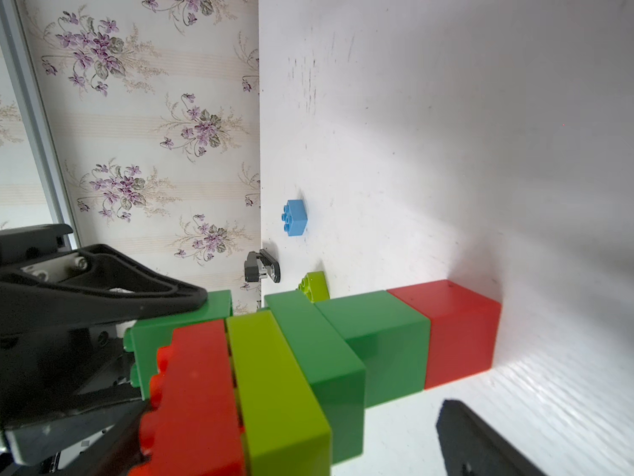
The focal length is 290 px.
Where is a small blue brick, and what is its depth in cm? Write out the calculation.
Pixel: (293, 217)
Edge pixels: (294, 200), (294, 235)
Size in the image = 235 - 200 = 35 px
Actual size ≈ 4.1 cm
Depth = focal length × actual size / size in the image = 290 × 4.1 / 35 = 34.0 cm
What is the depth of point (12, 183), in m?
0.540
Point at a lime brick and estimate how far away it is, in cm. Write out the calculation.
Pixel: (284, 420)
Edge pixels: (242, 418), (319, 406)
Size in the image = √((319 - 242)² + (418 - 406)²) = 78 px
Actual size ≈ 1.9 cm
Depth = focal length × actual size / size in the image = 290 × 1.9 / 78 = 7.1 cm
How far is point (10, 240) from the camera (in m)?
0.128
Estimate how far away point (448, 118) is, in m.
0.143
